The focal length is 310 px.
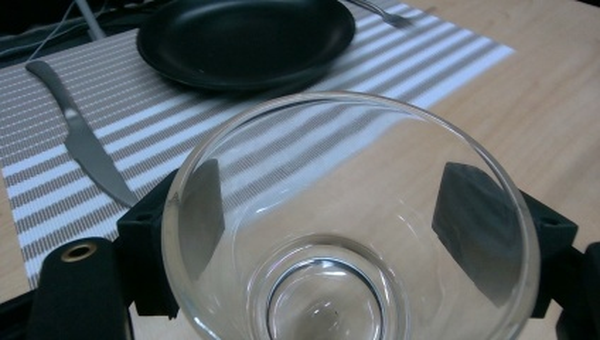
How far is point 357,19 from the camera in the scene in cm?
36.5

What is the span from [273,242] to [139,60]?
0.903 feet

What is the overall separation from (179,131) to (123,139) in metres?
0.042

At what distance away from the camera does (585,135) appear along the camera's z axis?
0.239m

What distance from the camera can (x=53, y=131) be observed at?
0.803ft

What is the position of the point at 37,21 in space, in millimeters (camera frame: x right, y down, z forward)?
(-1201, -678, 1397)

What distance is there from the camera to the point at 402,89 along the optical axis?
27.6 cm

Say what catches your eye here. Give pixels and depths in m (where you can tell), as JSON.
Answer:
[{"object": "glass", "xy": [347, 218]}, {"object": "knife", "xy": [87, 142], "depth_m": 0.233}, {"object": "black plate", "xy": [248, 34], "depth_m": 0.329}]

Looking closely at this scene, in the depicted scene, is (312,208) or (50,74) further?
(50,74)

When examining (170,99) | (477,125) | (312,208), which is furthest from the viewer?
(170,99)

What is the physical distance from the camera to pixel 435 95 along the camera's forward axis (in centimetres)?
27.1

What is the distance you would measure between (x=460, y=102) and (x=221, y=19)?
0.872 feet

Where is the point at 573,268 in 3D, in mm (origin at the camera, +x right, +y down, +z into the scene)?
(58, 21, 64)

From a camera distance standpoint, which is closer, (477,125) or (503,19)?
(477,125)

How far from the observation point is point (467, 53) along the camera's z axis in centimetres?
31.6

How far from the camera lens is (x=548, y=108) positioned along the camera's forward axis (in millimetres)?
260

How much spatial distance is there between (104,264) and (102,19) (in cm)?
179.2

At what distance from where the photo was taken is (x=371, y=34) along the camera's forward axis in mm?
341
